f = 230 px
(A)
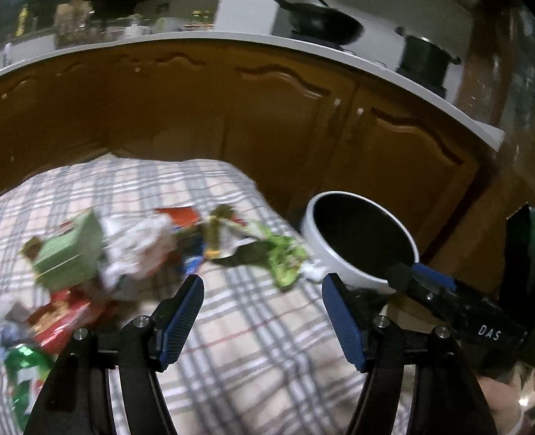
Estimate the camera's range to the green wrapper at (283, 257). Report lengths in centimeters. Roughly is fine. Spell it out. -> Twenty-six centimetres
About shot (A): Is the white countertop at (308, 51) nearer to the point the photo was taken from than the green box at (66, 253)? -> No
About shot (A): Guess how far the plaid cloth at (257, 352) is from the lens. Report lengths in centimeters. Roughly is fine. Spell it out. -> Eighteen centimetres
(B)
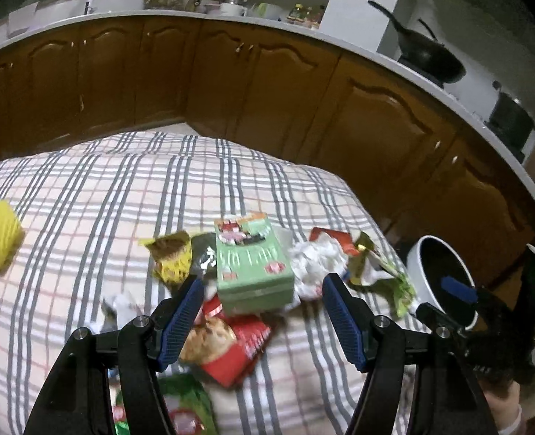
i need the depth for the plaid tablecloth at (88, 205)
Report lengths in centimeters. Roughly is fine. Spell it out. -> Twenty-two centimetres
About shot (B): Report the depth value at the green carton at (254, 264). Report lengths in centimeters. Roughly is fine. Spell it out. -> Fifteen centimetres
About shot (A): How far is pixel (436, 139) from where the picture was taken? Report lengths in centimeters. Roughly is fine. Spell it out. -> Forty-nine centimetres
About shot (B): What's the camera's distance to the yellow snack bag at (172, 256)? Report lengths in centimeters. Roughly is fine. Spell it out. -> Eighteen centimetres
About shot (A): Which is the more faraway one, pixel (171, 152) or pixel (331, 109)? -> Pixel (171, 152)
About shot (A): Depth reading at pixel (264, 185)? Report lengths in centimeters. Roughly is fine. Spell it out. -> Eighty-four centimetres
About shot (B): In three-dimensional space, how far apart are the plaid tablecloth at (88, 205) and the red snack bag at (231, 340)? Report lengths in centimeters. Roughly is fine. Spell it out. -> Twenty-four centimetres
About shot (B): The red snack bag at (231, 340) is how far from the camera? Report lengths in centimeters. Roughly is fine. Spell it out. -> Fourteen centimetres
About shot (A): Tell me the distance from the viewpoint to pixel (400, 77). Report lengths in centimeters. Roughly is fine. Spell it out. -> Forty-three centimetres
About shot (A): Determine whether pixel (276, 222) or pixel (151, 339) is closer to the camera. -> Pixel (151, 339)
